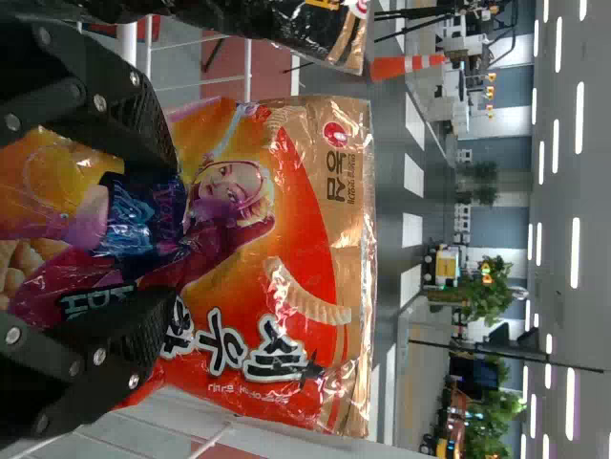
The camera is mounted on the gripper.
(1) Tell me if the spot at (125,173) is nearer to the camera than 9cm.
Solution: No
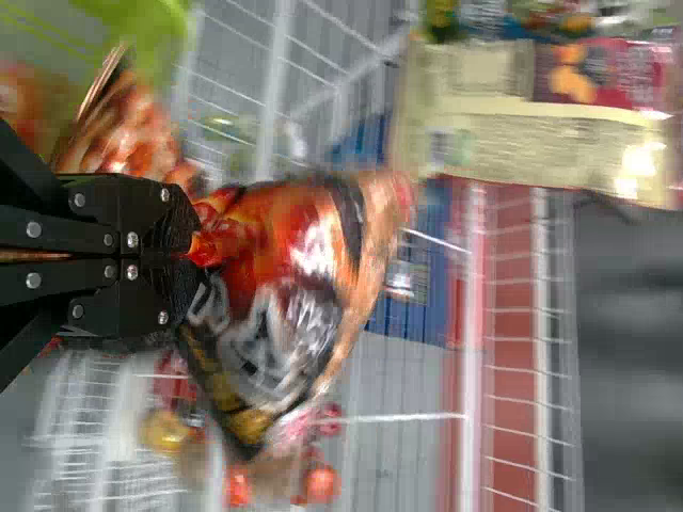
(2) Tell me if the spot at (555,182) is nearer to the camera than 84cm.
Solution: Yes
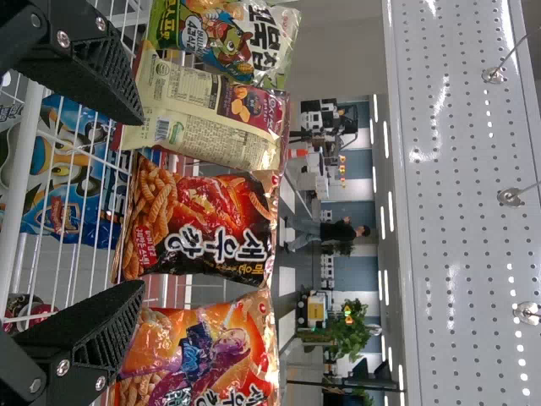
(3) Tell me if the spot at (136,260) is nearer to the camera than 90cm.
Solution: Yes
